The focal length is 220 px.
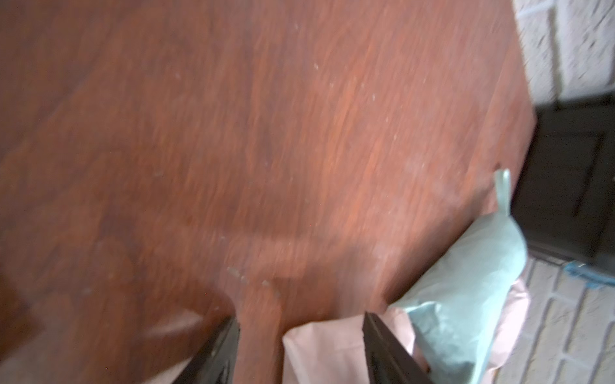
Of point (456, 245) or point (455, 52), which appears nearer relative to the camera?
point (455, 52)

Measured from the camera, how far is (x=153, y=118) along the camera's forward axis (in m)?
0.065

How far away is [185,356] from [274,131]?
91 mm

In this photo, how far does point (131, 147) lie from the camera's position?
63mm

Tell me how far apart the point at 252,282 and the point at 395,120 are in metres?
0.117

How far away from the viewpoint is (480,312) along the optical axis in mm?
159

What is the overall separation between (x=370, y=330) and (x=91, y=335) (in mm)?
94

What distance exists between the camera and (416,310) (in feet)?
0.520

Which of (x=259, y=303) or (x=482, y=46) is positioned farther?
(x=482, y=46)

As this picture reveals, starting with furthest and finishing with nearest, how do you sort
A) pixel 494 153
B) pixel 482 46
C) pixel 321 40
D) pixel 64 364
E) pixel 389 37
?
pixel 494 153, pixel 482 46, pixel 389 37, pixel 321 40, pixel 64 364

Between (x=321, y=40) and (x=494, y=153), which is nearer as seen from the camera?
(x=321, y=40)

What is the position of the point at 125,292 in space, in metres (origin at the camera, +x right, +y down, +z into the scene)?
(-0.059, 0.031, 0.068)

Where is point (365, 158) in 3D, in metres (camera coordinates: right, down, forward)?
(0.032, -0.017, 0.125)

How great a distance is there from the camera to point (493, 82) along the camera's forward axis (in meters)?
0.211

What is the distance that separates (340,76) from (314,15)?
0.082 feet

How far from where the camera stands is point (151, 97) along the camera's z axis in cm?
6.4

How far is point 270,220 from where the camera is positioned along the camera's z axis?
0.095 m

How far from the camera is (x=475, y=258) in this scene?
0.618 feet

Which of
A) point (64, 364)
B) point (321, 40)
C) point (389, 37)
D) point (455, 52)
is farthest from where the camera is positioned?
point (455, 52)

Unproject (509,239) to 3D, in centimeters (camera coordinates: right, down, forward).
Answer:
(19.0, 4.2, 20.9)

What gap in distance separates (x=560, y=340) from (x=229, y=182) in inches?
33.27

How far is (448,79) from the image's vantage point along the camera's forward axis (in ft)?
0.536

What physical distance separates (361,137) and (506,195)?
0.247 metres
